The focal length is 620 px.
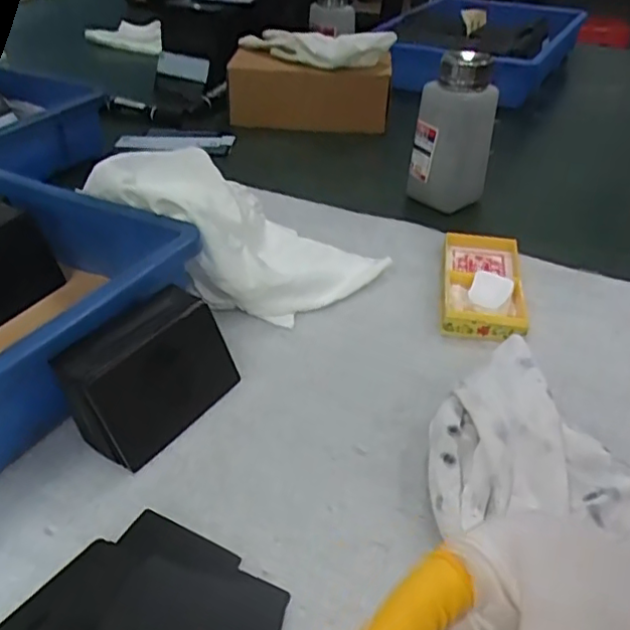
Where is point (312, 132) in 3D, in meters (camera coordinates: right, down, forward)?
(-0.003, -0.197, 0.669)

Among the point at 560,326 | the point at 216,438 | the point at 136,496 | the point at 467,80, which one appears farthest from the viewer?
the point at 467,80

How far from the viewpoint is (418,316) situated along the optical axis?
41.9 centimetres

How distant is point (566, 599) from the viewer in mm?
188

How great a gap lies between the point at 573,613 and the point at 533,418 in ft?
0.458

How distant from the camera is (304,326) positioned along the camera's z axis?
1.325 feet

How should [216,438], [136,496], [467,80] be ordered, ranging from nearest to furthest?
[136,496] < [216,438] < [467,80]

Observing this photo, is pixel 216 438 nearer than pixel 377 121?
Yes

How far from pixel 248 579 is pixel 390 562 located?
6.3 centimetres

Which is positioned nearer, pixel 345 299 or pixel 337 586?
pixel 337 586

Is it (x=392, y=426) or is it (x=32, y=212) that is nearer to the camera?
(x=392, y=426)

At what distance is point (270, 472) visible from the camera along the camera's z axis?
312mm

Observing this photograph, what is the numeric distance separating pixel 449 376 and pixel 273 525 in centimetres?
14.2

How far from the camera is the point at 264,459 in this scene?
12.53 inches

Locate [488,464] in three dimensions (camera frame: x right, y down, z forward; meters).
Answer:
(0.083, 0.071, 0.294)

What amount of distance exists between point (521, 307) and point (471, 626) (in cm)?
24.9

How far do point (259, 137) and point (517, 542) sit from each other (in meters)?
0.534

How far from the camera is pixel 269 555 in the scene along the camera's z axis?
0.906 feet

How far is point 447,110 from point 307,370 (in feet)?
0.875

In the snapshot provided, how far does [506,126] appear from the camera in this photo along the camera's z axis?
0.731 meters

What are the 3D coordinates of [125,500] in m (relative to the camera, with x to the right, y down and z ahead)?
(-0.091, 0.089, 0.296)

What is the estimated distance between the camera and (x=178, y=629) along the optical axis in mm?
241

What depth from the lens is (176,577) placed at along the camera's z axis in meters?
0.260
